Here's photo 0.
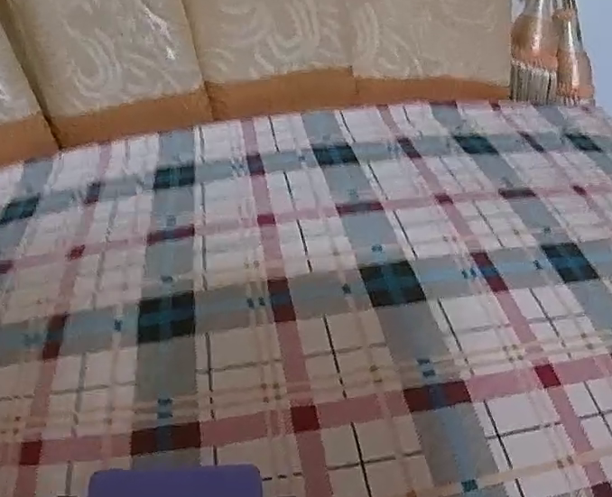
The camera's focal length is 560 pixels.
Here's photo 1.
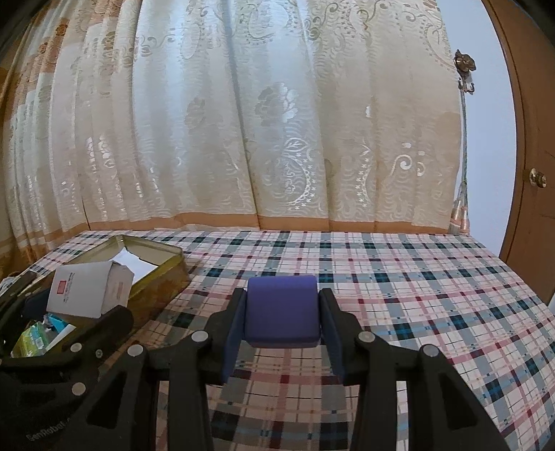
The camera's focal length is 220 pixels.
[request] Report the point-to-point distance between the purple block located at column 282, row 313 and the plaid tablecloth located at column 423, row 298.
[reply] Roughly 24.0 cm
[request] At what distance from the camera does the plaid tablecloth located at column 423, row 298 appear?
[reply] Roughly 23.7 cm
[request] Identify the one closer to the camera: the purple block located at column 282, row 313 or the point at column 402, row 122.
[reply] The purple block located at column 282, row 313
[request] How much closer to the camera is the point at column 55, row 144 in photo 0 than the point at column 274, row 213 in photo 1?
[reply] 14.9 cm
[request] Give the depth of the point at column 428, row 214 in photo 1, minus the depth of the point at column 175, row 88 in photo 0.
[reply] 9.2 cm
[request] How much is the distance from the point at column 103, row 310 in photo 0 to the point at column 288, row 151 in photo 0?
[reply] Roughly 14.1 cm
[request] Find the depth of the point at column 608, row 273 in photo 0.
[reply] Roughly 21.7 cm
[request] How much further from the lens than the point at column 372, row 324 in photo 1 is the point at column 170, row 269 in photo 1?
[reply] Roughly 4.9 cm
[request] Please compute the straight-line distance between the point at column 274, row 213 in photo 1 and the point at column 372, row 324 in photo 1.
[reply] Roughly 30.9 cm
